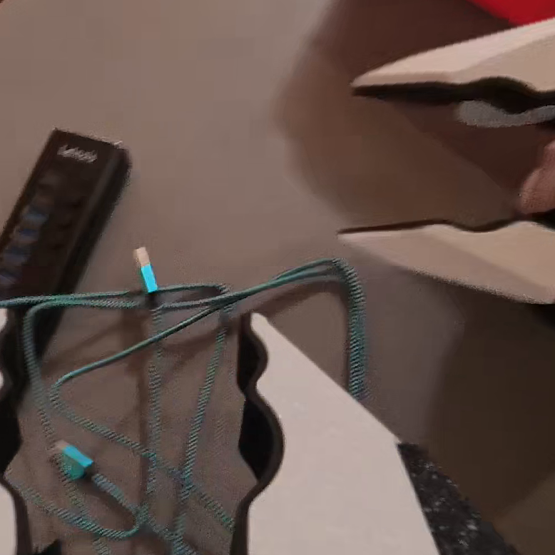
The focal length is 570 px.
**Question:** Let me check the distance from the spot at (95, 16) to the black multi-port hub at pixel (68, 222).
A. 173 millimetres
B. 378 millimetres
**Answer:** A. 173 millimetres

**Question:** I need to know: is the spot at (95, 16) nearer the camera than the spot at (451, 324) is?
A. Yes
B. No
**Answer:** B. No

**Question:** Estimate the camera's range to the black multi-port hub at pixel (68, 222).
A. 145 millimetres
B. 316 millimetres
**Answer:** B. 316 millimetres

